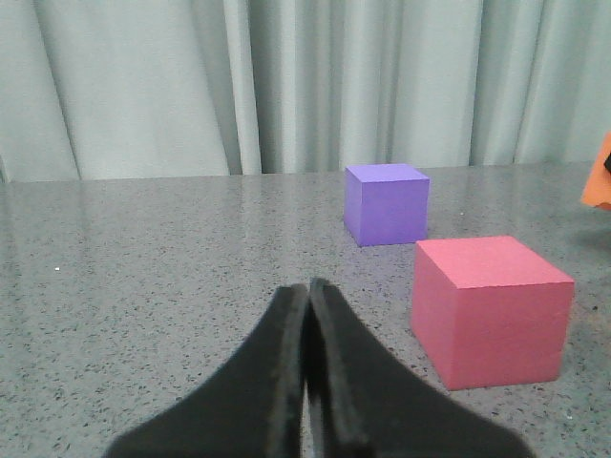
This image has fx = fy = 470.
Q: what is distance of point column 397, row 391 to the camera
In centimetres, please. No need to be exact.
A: 7 cm.
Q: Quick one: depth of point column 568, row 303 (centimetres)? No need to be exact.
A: 23 cm.
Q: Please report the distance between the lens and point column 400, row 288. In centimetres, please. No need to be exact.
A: 34 cm.
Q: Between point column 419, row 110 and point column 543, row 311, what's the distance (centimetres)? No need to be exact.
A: 48 cm.
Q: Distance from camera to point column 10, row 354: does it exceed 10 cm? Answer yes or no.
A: Yes.
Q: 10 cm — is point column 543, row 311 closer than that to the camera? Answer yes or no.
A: No.
